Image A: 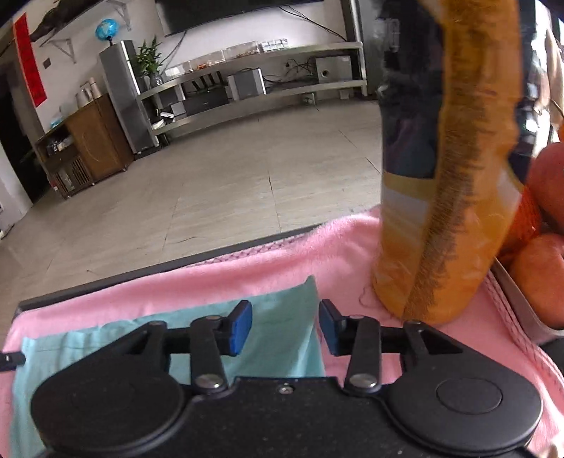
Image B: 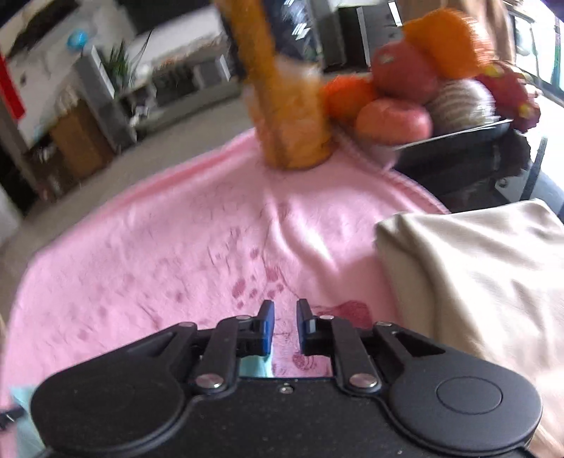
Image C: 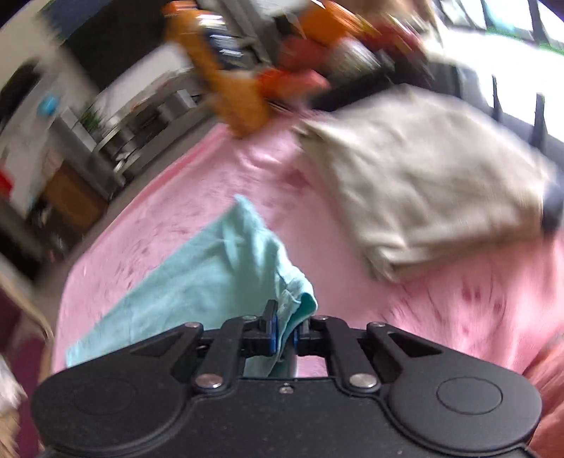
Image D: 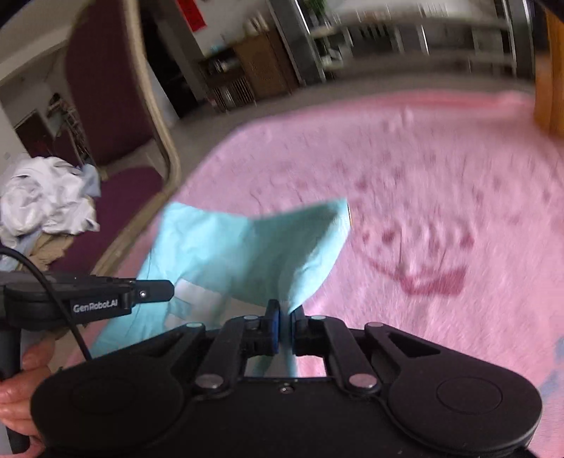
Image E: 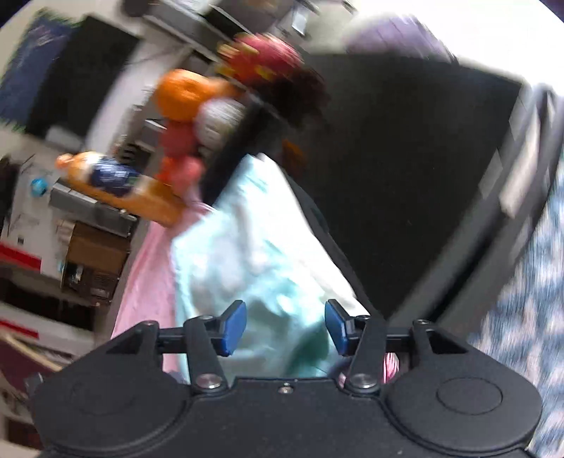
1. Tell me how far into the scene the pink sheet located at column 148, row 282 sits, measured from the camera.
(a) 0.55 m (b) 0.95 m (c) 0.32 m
a
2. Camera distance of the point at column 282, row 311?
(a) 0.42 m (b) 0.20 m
b
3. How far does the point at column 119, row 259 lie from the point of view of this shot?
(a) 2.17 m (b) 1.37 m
a
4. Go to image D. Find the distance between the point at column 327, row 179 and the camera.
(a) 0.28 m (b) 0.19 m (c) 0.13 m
a
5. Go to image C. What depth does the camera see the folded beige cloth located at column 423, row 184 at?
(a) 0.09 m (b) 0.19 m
b
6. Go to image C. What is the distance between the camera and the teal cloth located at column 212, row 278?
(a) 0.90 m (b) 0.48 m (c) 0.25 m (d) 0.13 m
c
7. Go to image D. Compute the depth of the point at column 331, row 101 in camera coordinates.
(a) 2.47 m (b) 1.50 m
b
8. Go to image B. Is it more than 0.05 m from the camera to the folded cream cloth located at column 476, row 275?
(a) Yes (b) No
a
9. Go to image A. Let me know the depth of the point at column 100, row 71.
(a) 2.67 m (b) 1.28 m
b
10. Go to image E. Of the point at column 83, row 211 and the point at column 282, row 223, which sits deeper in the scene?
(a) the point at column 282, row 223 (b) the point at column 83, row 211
b
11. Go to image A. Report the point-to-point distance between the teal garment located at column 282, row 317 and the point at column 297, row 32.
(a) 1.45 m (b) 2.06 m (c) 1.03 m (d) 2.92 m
b
